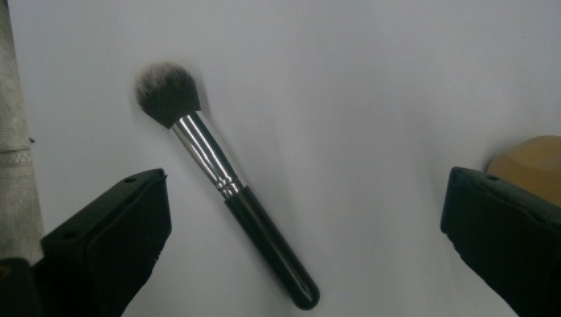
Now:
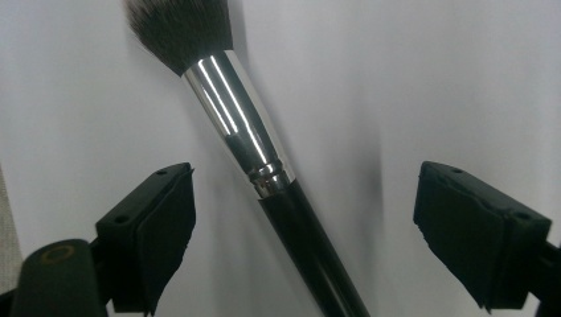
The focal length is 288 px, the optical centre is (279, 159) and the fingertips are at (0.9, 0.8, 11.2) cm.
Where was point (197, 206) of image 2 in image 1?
[172, 213]
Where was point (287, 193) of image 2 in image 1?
[242, 194]
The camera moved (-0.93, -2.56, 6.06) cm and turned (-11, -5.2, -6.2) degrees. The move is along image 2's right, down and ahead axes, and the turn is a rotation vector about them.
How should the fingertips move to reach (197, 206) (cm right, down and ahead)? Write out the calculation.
Same point in image 1: (172, 213)
Lens distortion: small
Corrected for the turn = (172, 213) rotated by (11, 5.2, 6.2) degrees = (200, 146)
Parallax in y = 146 − 206 = -60 px
Pixels from centre = 146 − 159 = -13 px
Depth = (focal length × move down − pixels from centre × move ahead) ÷ parallax = (288 × (-2.56) − (-13) × 6.06) ÷ (-60) = (-737.28 − (-78.78)) ÷ (-60) = -658.5 ÷ (-60) = 11.0 cm
Right of the camera = (x − centre x) × depth ÷ focal length = (197 − 279) × 11.0 ÷ 288 = -3.1 cm
Down from the camera = (y − centre y) × depth ÷ focal length = (206 − 159) × 11.0 ÷ 288 = 1.8 cm
From the fingertips = (right, down, depth) − fingertips = (-3.1, 1.8, 11.0) − (0.9, 0.8, 11.2) = (-4.0, 1.0, -0.2) cm
Between the fingers? maybe
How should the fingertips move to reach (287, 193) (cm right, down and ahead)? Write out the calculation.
Same point in image 1: (242, 194)
Lens distortion: small
Corrected for the turn = (242, 194) rotated by (11, 5.2, 6.2) degrees = (268, 136)
Parallax in y = 136 − 193 = -57 px
Pixels from centre = 136 − 159 = -23 px
Depth = (focal length × move down − pixels from centre × move ahead) ÷ parallax = (288 × (-2.56) − (-23) × 6.06) ÷ (-57) = (-737.28 − (-139.38)) ÷ (-57) = -597.9 ÷ (-57) = 10.5 cm
Right of the camera = (x − centre x) × depth ÷ focal length = (287 − 279) × 10.5 ÷ 288 = 0.3 cm
Down from the camera = (y − centre y) × depth ÷ focal length = (193 − 159) × 10.5 ÷ 288 = 1.2 cm
From the fingertips = (right, down, depth) − fingertips = (0.3, 1.2, 10.5) − (0.9, 0.8, 11.2) = (-0.6, 0.4, -0.7) cm
Between the fingers? yes
